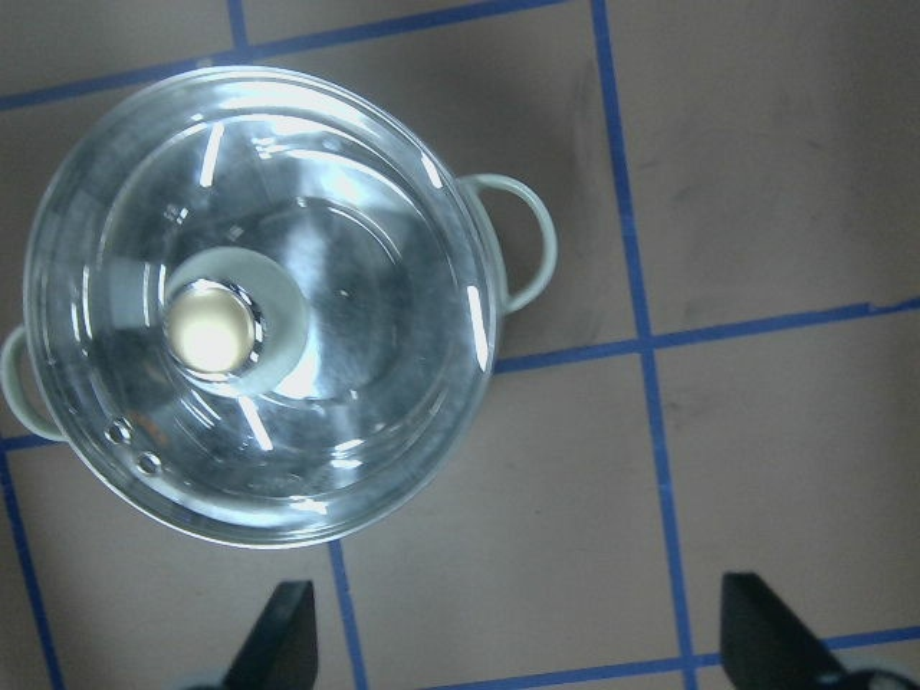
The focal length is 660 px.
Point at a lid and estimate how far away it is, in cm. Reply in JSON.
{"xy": [263, 319], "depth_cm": 28.7}
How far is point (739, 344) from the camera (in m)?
0.460
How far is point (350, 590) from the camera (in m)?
0.494
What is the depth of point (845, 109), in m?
0.439
